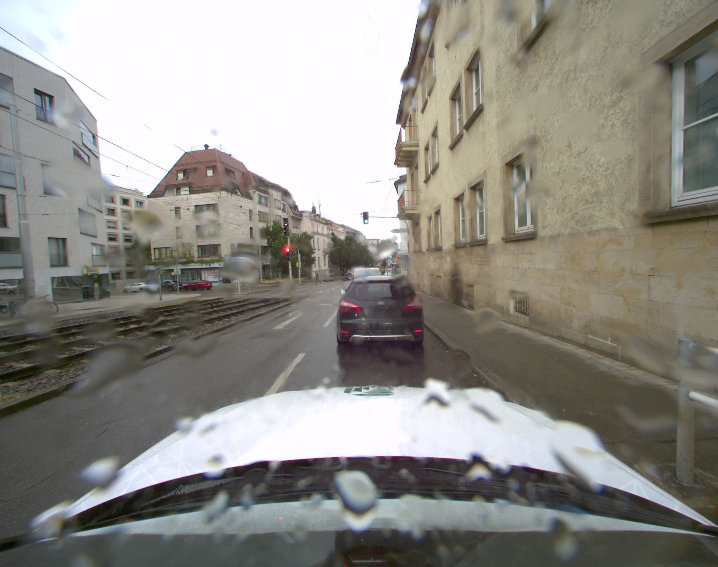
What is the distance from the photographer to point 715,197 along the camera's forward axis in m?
3.07

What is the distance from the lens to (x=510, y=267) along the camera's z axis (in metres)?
7.27

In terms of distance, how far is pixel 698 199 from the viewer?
3.22 metres

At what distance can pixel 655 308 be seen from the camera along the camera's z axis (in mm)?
3626

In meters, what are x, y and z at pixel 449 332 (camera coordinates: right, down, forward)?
(2.08, 1.09, 6.96)

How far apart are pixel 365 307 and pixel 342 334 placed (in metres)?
0.68

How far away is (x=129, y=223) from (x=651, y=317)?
88.6 meters

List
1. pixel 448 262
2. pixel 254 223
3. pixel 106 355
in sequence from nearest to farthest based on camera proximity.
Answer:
pixel 106 355 < pixel 448 262 < pixel 254 223

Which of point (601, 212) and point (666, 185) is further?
point (601, 212)

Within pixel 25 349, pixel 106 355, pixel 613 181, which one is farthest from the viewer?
pixel 25 349

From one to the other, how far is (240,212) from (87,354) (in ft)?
158

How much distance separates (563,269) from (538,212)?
131 cm

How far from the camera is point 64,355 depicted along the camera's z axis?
7.10 meters

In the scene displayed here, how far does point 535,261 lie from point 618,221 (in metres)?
2.13

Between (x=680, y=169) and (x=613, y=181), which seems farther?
(x=613, y=181)

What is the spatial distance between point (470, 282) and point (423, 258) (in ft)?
27.3

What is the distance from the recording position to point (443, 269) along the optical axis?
13671 mm

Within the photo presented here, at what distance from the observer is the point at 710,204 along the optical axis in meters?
2.86

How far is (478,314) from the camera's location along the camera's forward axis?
29.5ft

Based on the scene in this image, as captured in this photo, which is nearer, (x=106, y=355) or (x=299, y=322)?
(x=106, y=355)

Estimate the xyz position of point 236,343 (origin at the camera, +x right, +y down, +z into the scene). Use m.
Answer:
(-2.76, 1.33, 6.95)

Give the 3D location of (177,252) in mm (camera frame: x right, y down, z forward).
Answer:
(-29484, -5077, 49720)

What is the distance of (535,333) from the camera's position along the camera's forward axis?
19.9 ft
